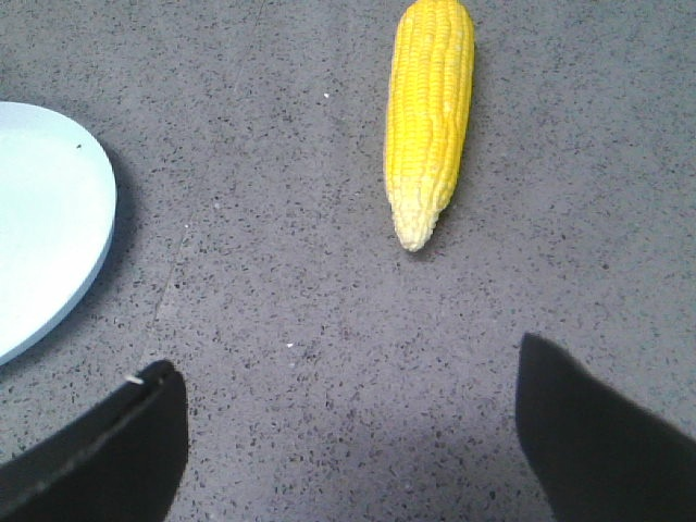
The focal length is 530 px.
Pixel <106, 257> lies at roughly 12 inches from the camera.
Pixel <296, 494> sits 9 inches from the camera.
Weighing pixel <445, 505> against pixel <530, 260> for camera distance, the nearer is pixel <445, 505>.
